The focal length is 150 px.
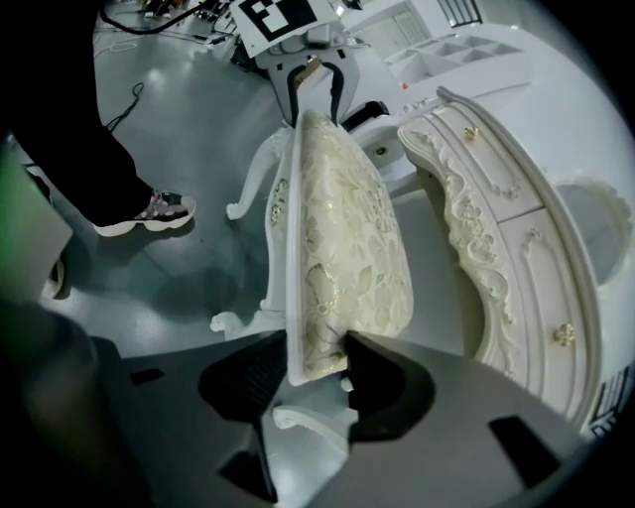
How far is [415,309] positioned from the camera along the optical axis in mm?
589

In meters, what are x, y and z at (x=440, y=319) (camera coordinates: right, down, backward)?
(0.491, 0.260, -0.486)

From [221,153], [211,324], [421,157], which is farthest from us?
[221,153]

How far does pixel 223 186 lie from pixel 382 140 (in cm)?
60.1

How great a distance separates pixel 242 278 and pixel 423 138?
2.115 feet

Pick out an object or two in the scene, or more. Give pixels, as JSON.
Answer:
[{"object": "dressing table", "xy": [496, 229]}, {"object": "stool", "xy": [347, 248]}]

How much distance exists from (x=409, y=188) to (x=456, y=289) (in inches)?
20.15

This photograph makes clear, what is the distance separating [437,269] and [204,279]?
2.794 feet

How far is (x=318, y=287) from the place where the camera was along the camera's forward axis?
3.82 inches

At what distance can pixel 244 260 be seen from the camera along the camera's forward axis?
46.9 centimetres

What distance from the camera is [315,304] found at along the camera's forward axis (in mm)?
96

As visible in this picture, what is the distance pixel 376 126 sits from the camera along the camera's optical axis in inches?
15.86

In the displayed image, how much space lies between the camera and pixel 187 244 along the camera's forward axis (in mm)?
345

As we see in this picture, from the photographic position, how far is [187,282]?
0.324m

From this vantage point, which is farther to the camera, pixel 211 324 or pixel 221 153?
pixel 221 153

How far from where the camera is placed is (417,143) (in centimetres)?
28.3

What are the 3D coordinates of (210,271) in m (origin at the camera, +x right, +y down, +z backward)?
(-0.317, 0.045, -0.382)

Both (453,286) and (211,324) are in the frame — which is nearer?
(211,324)
